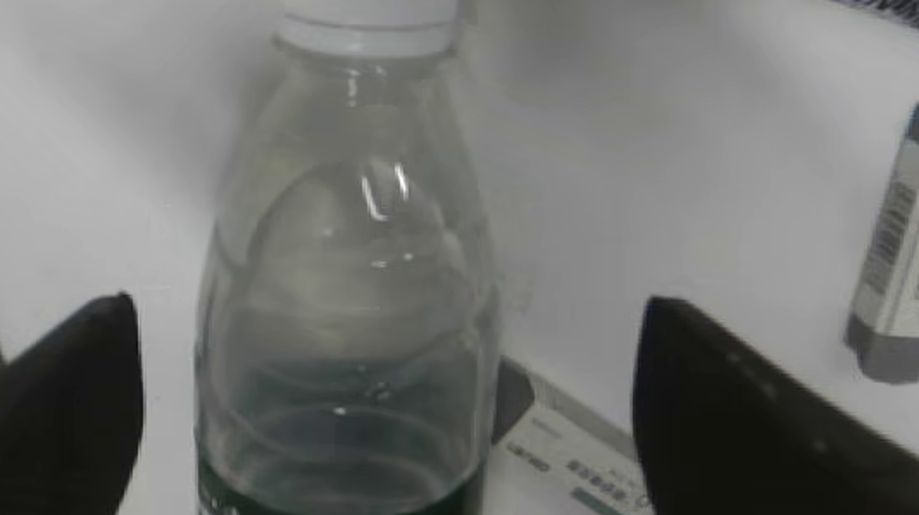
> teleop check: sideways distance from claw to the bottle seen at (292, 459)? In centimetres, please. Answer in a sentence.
The side offset from the fingertips to the bottle seen at (292, 459) works out to 1.7 centimetres to the left.
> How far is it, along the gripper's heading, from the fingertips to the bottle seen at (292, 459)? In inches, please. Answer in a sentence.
Along the gripper's pointing direction, the bottle seen at (292, 459) lies ahead of the fingertips by 1.1 inches.
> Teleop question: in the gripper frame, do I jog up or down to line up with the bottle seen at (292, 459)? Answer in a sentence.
For pointing at the bottle seen at (292, 459), the required vertical shift in the gripper's own frame is down.
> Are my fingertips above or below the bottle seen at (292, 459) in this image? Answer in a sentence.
In the image, the fingertips are above the bottle seen at (292, 459).
